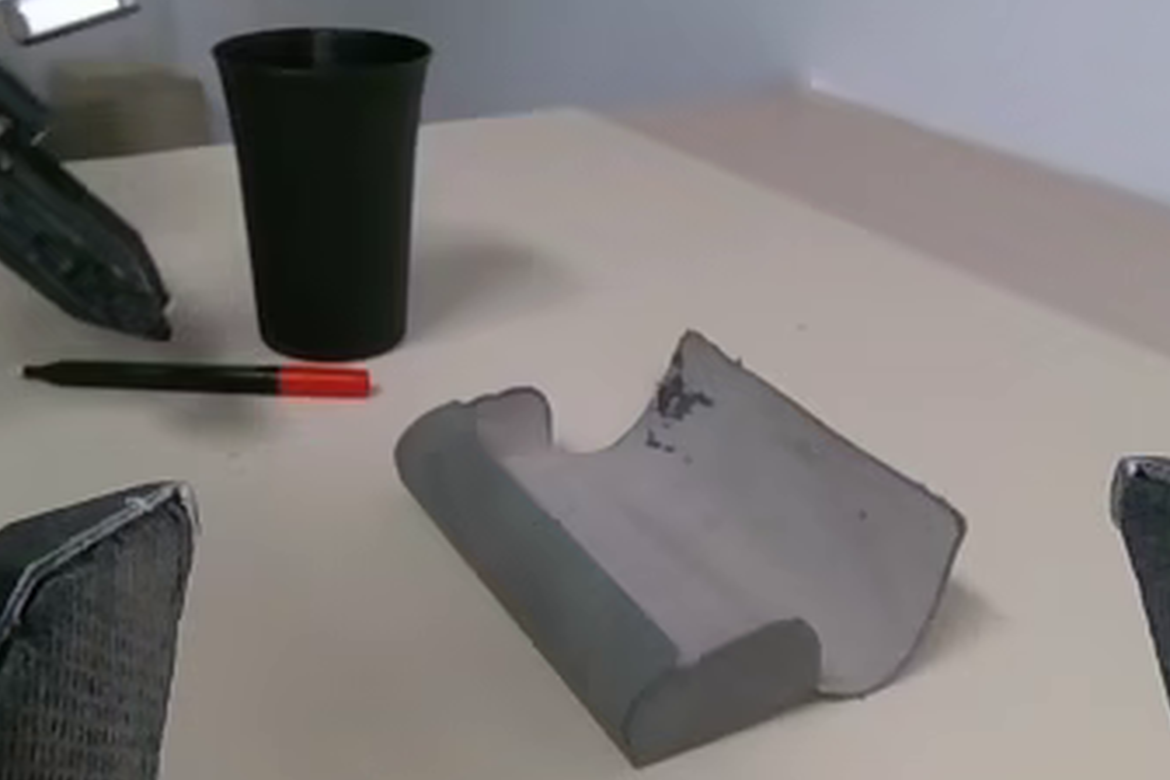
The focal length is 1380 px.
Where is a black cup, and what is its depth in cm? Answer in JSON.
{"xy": [329, 276], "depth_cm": 51.9}
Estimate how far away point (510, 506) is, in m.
0.393
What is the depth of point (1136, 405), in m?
0.521
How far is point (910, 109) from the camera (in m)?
0.890
